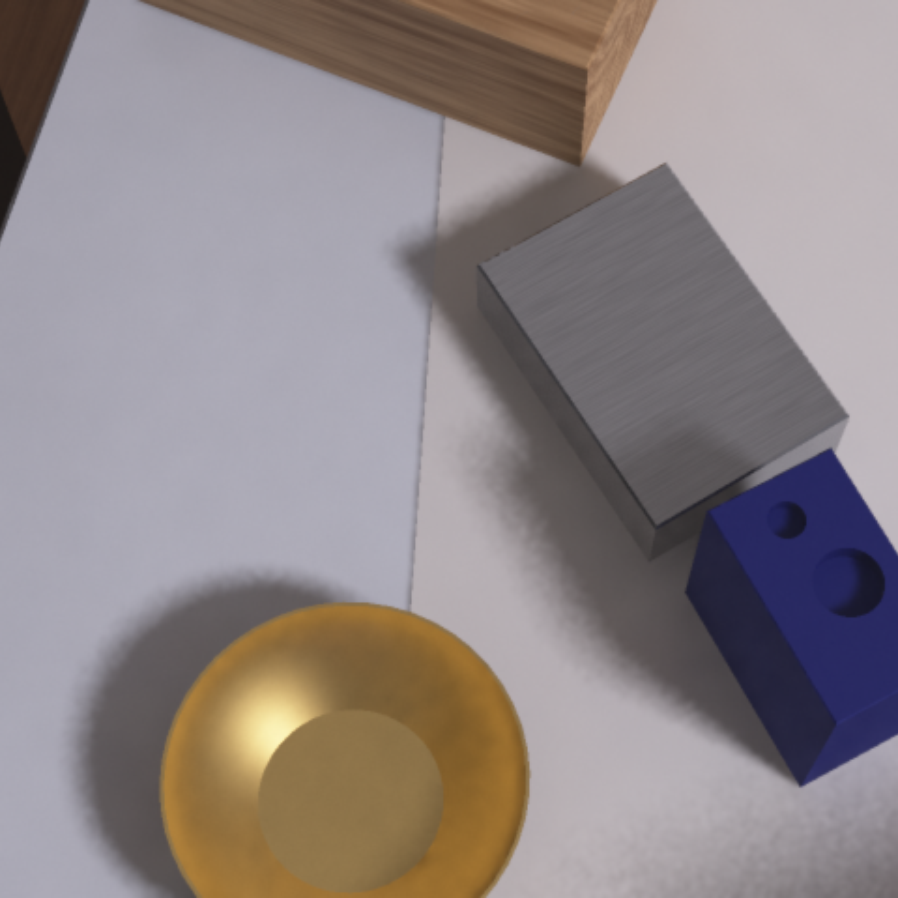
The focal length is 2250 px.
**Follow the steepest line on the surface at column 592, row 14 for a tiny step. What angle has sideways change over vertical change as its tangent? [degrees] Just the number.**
90

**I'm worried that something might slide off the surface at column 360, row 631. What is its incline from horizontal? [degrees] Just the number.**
54

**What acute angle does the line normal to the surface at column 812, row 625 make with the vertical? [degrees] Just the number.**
0

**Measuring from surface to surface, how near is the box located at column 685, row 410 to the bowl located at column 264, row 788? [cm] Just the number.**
6.0

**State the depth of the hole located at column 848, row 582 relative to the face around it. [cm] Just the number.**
0.7

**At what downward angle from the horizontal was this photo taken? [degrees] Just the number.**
68

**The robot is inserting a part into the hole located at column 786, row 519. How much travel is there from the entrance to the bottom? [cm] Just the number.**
0.5

